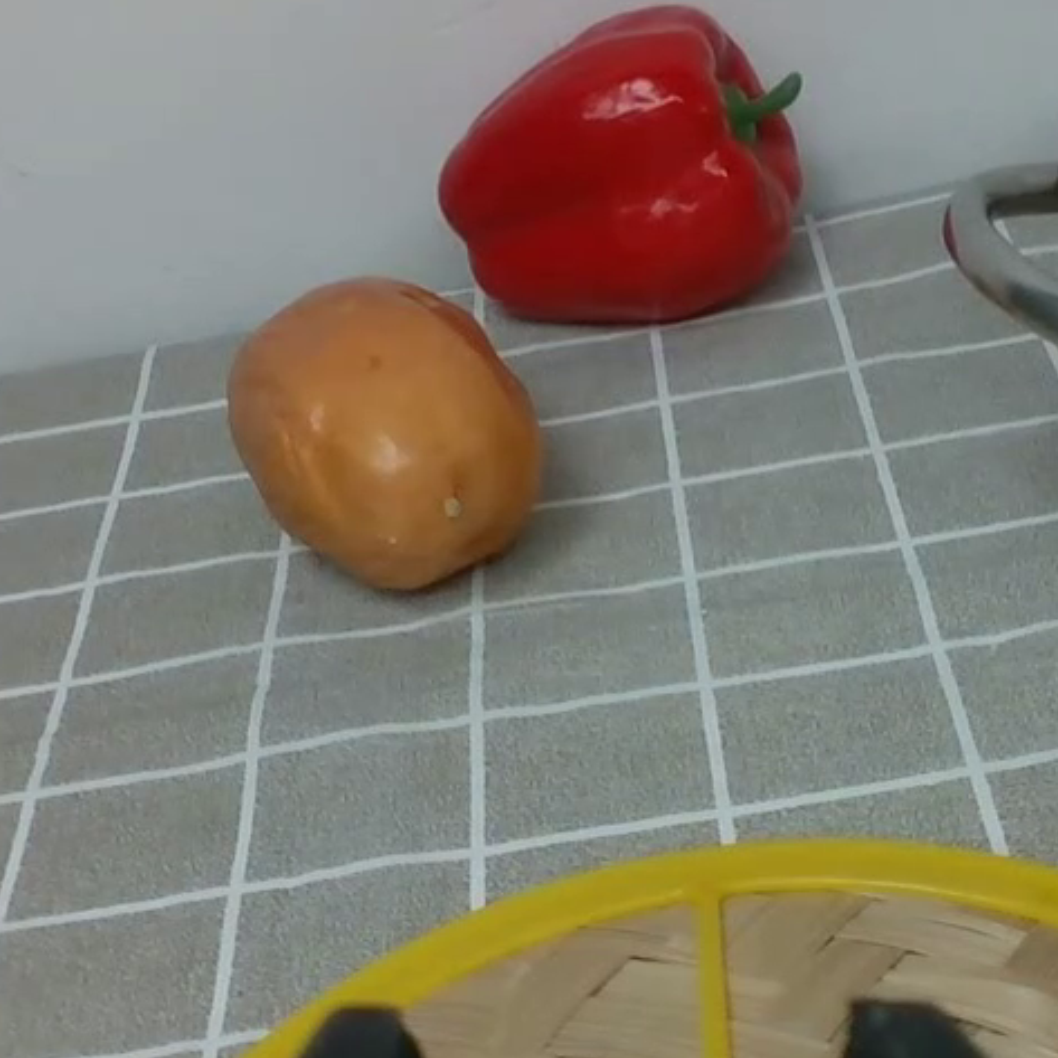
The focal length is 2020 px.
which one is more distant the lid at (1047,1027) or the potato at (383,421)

potato

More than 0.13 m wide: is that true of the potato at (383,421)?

no

